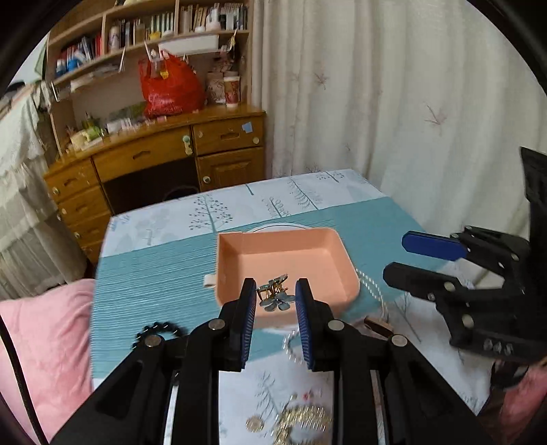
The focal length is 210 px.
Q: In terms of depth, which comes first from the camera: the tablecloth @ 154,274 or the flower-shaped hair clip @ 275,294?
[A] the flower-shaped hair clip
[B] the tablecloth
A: [A]
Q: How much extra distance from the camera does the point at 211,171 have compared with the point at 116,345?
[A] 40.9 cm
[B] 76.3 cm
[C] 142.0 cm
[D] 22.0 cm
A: [B]
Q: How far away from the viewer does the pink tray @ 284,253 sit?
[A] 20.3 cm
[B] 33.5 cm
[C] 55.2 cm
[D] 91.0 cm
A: [B]
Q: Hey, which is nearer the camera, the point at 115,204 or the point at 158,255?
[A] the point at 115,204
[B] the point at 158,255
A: [B]
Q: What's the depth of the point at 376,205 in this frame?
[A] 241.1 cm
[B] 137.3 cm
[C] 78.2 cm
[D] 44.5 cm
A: [D]
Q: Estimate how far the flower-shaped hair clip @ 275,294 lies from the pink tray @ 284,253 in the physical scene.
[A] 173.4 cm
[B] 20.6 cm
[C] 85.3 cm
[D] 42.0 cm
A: [B]
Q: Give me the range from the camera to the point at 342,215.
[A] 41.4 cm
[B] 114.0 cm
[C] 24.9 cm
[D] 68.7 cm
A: [A]
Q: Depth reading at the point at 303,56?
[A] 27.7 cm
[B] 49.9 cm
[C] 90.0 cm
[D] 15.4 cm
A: [B]
